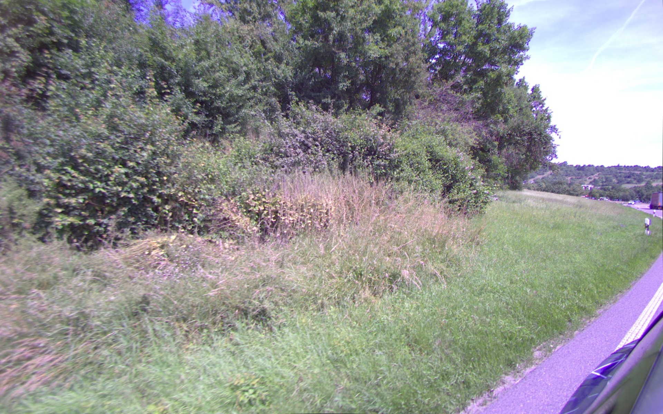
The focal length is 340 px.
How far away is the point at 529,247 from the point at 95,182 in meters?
10.1

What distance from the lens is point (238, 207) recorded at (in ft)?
20.8

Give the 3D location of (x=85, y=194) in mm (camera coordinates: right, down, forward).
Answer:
(-3404, -116, 4827)

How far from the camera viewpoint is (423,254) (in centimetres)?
654

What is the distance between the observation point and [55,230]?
4.75 metres

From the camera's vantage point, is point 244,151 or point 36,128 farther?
point 244,151

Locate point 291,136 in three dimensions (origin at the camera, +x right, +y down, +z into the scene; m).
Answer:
(-0.82, -1.49, 7.98)

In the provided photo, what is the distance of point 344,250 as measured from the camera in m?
5.84

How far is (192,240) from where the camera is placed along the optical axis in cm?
550

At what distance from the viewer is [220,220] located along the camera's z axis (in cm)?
645

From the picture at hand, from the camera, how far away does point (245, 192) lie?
21.3 ft

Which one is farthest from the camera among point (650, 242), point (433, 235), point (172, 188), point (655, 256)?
point (650, 242)

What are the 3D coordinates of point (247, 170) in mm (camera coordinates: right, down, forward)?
(-1620, -633, 6964)

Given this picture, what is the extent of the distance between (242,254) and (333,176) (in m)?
2.94

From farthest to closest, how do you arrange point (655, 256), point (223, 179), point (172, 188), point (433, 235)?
point (655, 256) → point (433, 235) → point (223, 179) → point (172, 188)

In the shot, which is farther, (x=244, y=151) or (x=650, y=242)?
(x=650, y=242)

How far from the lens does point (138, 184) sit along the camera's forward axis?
5276 mm

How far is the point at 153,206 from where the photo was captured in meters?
5.60

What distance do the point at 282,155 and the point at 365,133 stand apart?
2232 millimetres

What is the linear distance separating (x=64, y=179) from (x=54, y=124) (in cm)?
125

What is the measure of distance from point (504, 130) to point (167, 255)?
29065mm

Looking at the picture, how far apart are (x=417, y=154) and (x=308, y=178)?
434 cm

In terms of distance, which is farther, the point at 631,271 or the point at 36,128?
the point at 631,271
